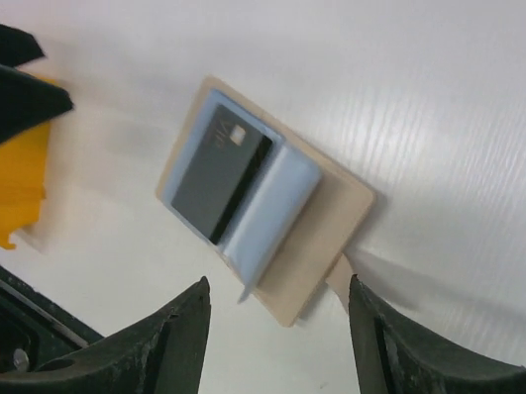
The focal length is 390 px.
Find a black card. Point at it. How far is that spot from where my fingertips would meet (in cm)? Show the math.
Where the fingertips would meet: at (279, 291), depth ≈ 14.9 cm
Black card: at (231, 152), depth ≈ 26.4 cm
Forward = object depth − fingertip depth = 26.4 − 14.9 = 11.5 cm
Right of the fingertips ≈ -3.7 cm
Down from the fingertips ≈ -7.8 cm
Total distance = √(forward² + right² + down²) = √(11.5² + (-3.7)² + (-7.8)²) = 14.4 cm
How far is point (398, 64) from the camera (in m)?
0.215
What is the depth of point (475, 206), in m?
0.201
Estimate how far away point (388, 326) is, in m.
0.099
